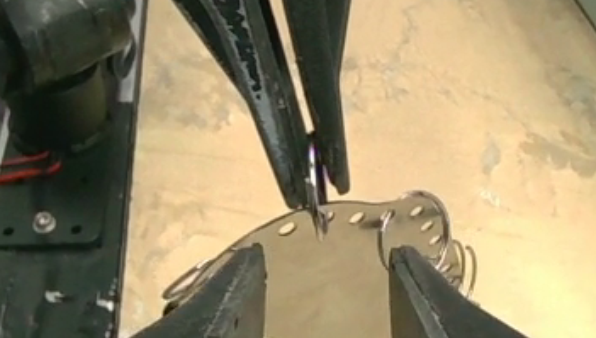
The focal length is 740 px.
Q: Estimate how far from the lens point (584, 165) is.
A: Looks like 0.544 m.
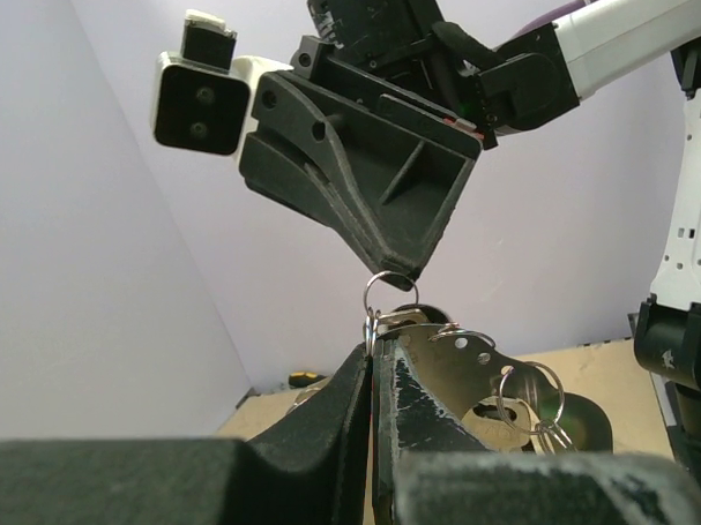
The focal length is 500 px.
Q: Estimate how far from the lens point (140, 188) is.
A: Looks like 0.927 m.
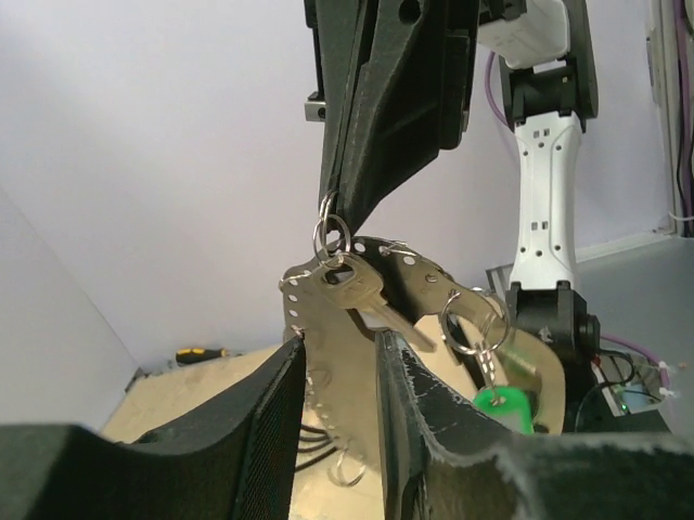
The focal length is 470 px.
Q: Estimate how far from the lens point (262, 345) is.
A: Looks like 0.925 m.
